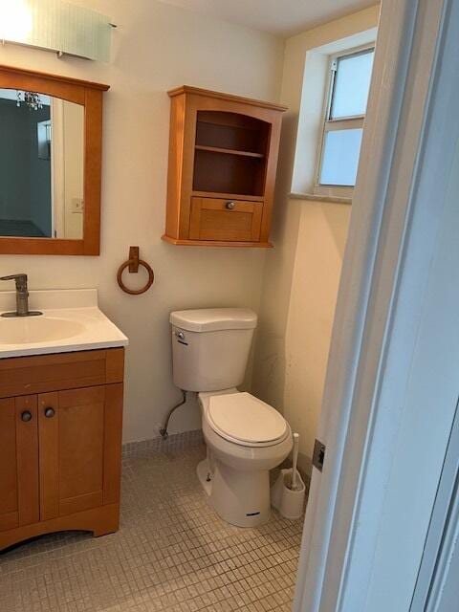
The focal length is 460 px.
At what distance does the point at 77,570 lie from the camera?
1741 millimetres

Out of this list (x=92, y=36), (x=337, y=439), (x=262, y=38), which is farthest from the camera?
(x=262, y=38)

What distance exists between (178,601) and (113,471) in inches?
20.7

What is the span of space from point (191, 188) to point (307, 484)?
1547mm

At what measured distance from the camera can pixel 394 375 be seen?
73 cm

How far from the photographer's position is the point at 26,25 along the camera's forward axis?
173cm

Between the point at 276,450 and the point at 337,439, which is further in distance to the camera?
the point at 276,450

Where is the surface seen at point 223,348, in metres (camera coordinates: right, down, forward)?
(-0.03, 0.21, 2.29)

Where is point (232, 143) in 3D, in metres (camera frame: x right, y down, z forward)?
(0.02, -0.81, 2.30)

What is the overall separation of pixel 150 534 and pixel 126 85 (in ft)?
6.33

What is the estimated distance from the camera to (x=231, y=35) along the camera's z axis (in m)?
2.17

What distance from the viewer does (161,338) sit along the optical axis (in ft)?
7.89

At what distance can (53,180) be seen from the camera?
195 cm

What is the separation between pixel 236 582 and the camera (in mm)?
1766

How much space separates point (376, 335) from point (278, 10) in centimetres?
181

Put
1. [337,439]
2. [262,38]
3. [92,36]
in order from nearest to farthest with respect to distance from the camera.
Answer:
[337,439] → [92,36] → [262,38]

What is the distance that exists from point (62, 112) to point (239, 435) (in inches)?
60.0

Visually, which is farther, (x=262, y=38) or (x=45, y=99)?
(x=262, y=38)

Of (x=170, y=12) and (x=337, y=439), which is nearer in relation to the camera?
(x=337, y=439)

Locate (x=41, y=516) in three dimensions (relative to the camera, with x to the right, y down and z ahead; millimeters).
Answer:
(-719, 807, 1771)

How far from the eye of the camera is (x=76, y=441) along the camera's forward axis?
1753 mm

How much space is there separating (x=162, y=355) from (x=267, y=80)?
4.91ft

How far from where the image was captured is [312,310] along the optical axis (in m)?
2.26
